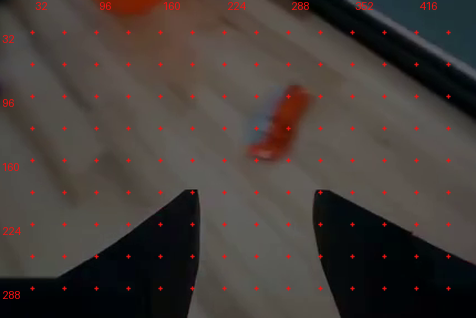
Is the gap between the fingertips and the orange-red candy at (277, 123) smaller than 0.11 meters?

no

